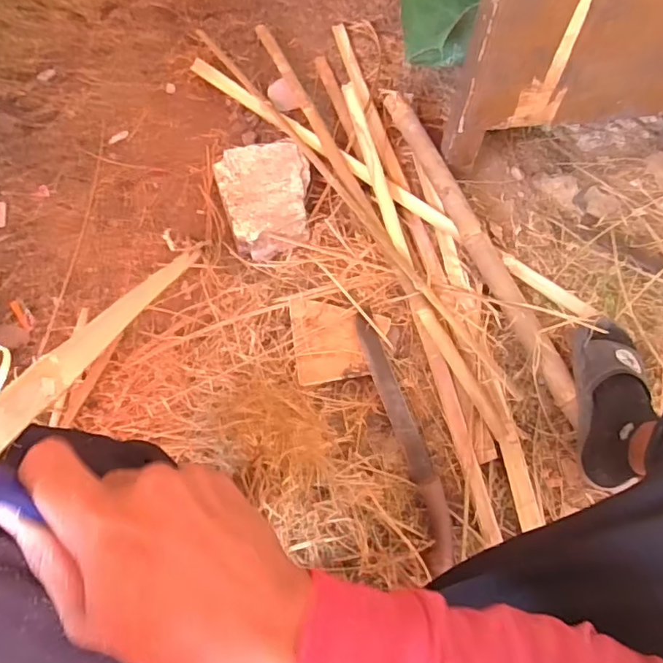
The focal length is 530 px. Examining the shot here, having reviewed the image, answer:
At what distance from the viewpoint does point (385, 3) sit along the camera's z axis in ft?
3.940

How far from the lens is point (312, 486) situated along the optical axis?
0.763m

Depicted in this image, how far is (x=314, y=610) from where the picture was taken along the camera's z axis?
229mm

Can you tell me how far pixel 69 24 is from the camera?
4.053 ft

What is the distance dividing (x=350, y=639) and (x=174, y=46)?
1292 millimetres

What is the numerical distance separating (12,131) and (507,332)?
1056 mm

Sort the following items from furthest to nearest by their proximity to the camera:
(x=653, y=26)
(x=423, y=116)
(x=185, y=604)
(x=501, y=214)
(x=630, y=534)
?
(x=423, y=116)
(x=501, y=214)
(x=653, y=26)
(x=630, y=534)
(x=185, y=604)

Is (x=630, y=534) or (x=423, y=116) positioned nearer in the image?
(x=630, y=534)

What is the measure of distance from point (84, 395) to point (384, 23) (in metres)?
0.993

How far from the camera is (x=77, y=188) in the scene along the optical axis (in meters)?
1.075

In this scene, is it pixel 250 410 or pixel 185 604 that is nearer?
pixel 185 604

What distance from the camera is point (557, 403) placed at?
79.9 cm

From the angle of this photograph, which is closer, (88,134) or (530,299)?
(530,299)

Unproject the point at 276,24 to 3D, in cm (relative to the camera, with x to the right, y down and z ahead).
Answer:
(-12.2, -69.7, 120.9)

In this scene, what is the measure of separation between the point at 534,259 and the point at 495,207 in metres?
0.134

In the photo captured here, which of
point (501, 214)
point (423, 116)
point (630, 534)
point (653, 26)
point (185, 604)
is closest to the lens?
point (185, 604)

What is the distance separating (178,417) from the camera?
85.1 cm

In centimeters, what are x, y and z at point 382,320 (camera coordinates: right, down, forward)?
(8.6, -1.7, 86.5)

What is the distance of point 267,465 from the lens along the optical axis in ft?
2.453

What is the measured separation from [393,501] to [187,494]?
0.611 metres

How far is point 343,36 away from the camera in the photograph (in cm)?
117.3

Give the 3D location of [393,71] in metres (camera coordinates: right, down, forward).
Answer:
(0.133, -0.549, 1.112)

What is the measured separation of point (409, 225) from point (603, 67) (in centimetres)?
38.5
